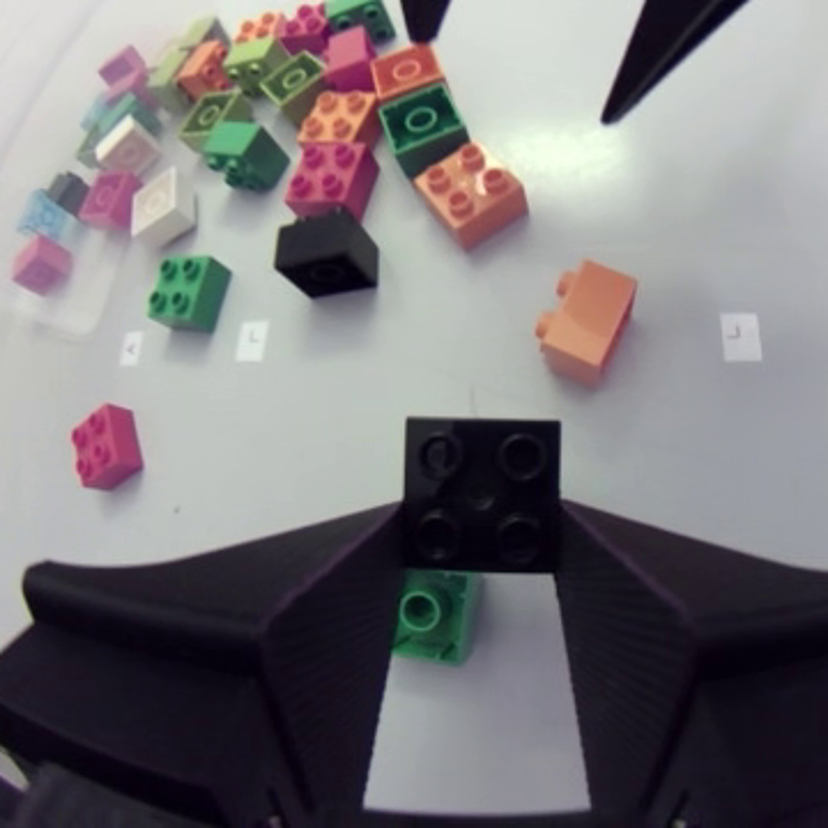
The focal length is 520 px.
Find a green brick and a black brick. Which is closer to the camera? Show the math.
Green brick: at (433, 619), depth: about 15.2 cm
Black brick: at (481, 470), depth: about 10.8 cm
Compare the depths: 10.8 < 15.2
Answer: black brick
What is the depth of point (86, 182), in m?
0.21
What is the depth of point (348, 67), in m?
0.21
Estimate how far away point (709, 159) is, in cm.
19.5
